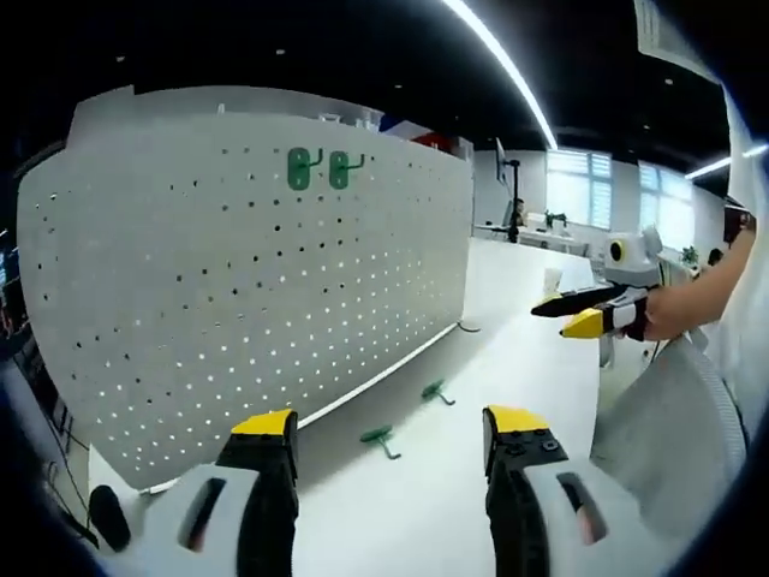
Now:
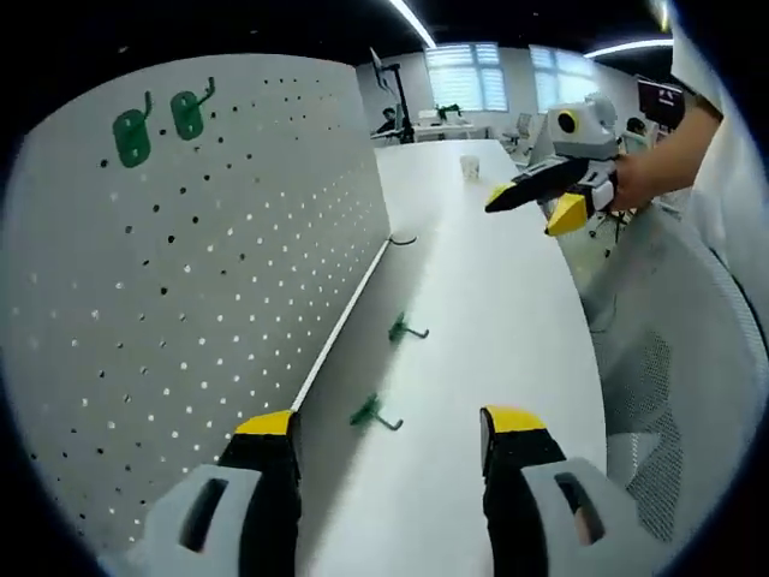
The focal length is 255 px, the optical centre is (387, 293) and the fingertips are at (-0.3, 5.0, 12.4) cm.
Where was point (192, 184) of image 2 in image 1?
[328, 220]
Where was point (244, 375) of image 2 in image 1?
[284, 373]
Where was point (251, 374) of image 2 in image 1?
[290, 376]
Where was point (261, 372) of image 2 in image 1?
[298, 378]
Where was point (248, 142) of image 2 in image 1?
[376, 205]
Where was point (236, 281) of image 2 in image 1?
[313, 305]
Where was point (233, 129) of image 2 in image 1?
[368, 193]
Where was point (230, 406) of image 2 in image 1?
[262, 387]
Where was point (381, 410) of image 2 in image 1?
[389, 440]
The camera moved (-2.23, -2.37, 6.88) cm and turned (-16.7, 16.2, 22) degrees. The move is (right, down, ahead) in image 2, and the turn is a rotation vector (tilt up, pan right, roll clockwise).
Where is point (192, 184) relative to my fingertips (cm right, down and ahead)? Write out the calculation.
In image 1: (328, 220)
Lens distortion: too large to triangulate
Depth by eye ~ 13.5 cm
Right of the camera ~ -14.5 cm
Down from the camera ~ -8.1 cm
Offset = (right, down, depth) - fingertips = (-14.5, -8.1, 13.5) - (-0.3, 5.0, 12.4) = (-14.2, -13.1, 1.1) cm
If I closed now, would that point be between the fingertips? no
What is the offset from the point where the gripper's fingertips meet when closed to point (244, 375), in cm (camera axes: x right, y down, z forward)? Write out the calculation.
In image 1: (284, 373)
Lens distortion: too large to triangulate
Depth by eye ~ 19.9 cm
Right of the camera ~ -13.2 cm
Down from the camera ~ 7.6 cm
Offset = (right, down, depth) - fingertips = (-13.2, 7.6, 19.9) - (-0.3, 5.0, 12.4) = (-12.9, 2.6, 7.5) cm
If I closed now, would that point be between the fingertips? no
